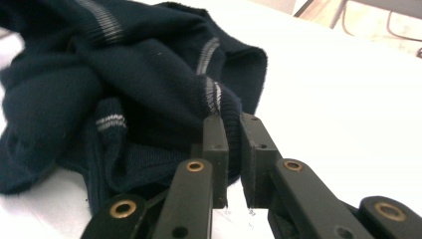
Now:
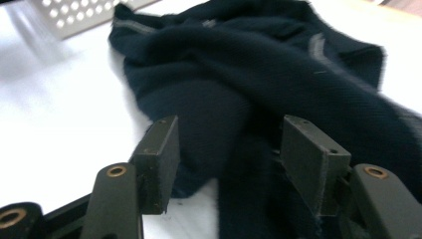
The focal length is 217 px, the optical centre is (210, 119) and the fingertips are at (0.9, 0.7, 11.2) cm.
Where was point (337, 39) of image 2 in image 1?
[228, 41]
